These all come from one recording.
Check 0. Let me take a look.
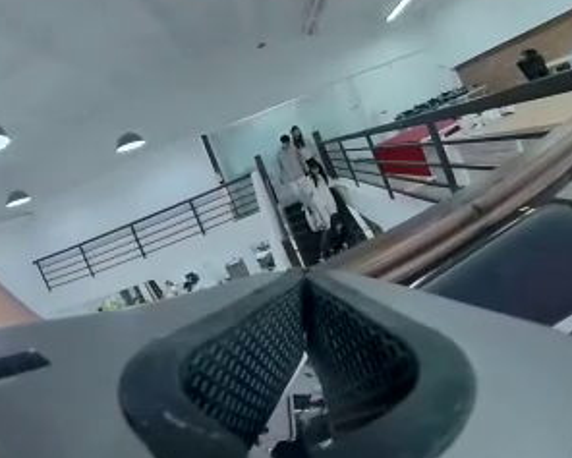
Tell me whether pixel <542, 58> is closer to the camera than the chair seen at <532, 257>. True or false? false
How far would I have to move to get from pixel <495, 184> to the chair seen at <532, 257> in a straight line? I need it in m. 0.108
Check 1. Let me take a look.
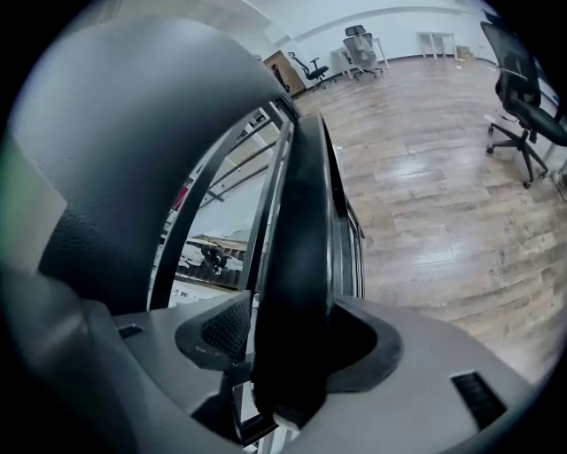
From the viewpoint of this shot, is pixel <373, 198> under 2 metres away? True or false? true
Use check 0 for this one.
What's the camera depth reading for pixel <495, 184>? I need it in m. 0.340
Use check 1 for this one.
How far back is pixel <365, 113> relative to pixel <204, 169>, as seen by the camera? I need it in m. 0.928
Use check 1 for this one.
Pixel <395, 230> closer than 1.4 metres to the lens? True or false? true
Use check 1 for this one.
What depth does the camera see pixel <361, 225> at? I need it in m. 0.779
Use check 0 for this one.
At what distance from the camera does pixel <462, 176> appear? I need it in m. 1.954
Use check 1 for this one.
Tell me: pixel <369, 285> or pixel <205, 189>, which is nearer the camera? pixel <205, 189>
